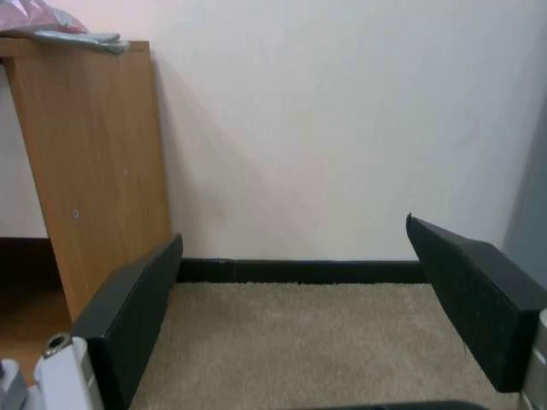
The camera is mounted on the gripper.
Estimate the distance between the camera and the bag at [40, 17]. Report lengths in cm.
Answer:
Somewhere near 29.4 cm.
Compute the norm of the vector from the point at [475, 281] to the bag at [40, 17]. Report lengths in cm.
Answer:
41.1 cm or so.
From the camera's point of view, is the point at [130, 302] more than 5.5 cm away?
Answer:
Yes
the point at [53, 183] or the point at [350, 151] nearer to camera
Answer:
That's the point at [53, 183].
